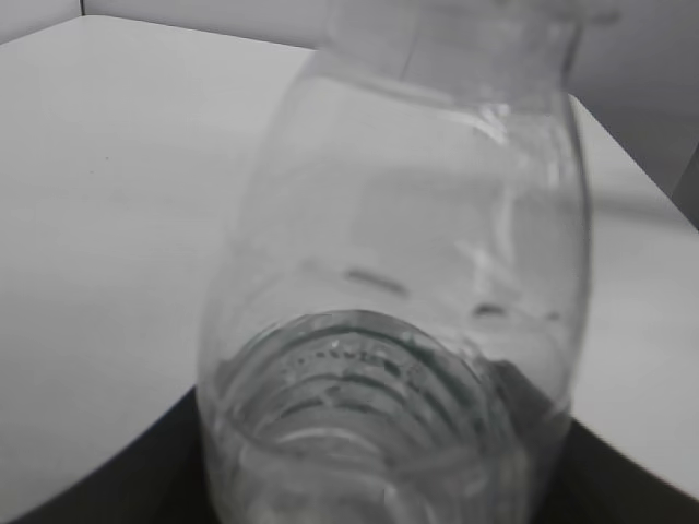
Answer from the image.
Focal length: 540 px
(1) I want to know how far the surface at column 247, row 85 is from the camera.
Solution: Approximately 0.489 m.
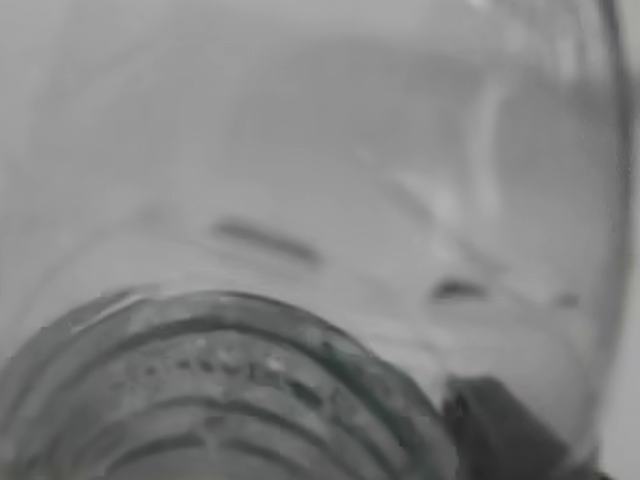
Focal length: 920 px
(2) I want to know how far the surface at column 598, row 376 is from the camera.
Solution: Approximately 0.250 m.
